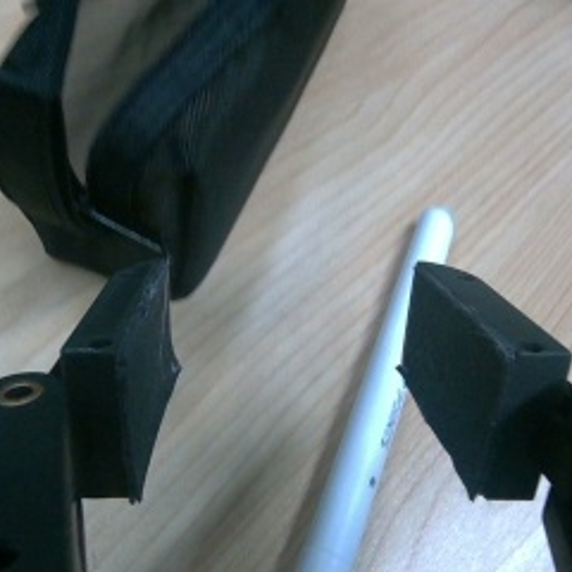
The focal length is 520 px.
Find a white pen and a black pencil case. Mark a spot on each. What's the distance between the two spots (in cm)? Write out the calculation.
White pen: at (349, 508), depth ≈ 12.6 cm
Black pencil case: at (137, 101), depth ≈ 11.6 cm
Difference across the image ≈ 10.8 cm
Depth difference = 12.6 − 11.6 = 1.0 cm
Straight-line distance = √(difference across the image² + depth difference²) = √(10.8² + 1.0²) = 10.8 cm
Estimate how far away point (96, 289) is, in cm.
16.7
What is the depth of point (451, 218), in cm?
19.2
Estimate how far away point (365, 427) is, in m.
0.137
